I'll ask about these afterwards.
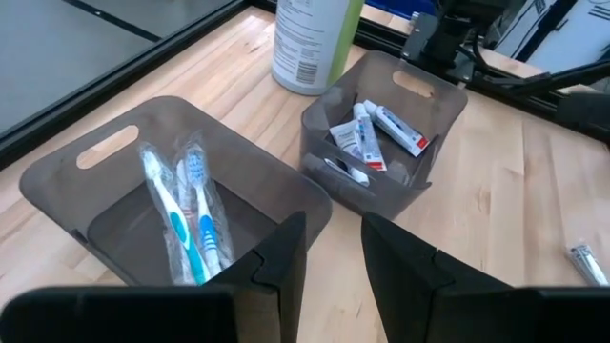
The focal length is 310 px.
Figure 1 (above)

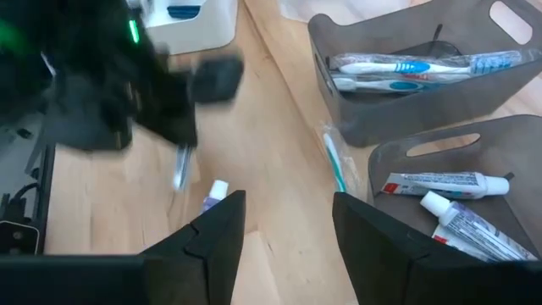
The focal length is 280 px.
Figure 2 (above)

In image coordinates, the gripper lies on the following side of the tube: left.
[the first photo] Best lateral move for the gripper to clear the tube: left.
